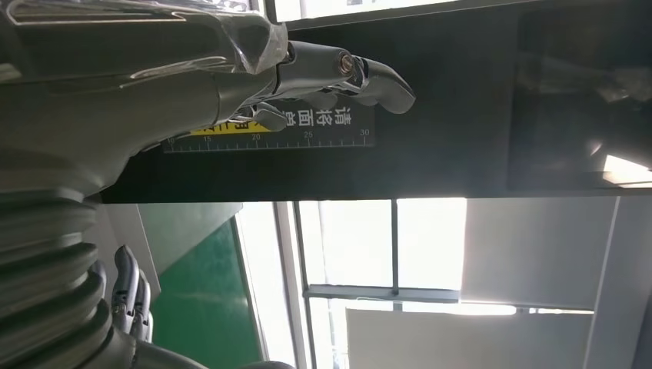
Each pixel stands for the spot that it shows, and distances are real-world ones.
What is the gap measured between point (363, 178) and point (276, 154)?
0.270ft

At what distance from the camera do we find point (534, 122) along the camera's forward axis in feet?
0.825

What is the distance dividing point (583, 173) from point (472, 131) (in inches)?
3.62

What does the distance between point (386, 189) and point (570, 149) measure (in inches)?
5.70

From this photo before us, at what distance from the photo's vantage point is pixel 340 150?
0.289 meters

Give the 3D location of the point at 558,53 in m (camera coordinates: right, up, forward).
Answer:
(0.166, 0.096, 0.235)

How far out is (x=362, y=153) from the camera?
0.286m

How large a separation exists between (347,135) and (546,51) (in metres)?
0.158

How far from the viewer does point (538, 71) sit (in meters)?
0.241

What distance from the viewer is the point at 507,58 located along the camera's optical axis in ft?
0.793

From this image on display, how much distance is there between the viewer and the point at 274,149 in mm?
302

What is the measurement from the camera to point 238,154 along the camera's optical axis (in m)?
0.311

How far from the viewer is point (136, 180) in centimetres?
34.1

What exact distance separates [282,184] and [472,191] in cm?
16.8

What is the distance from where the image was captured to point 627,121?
0.240 metres

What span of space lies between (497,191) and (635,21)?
0.142 m

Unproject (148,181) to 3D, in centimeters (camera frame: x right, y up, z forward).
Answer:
(-18.4, 0.6, 33.9)

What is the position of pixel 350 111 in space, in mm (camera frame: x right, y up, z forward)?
(20, 63, 277)
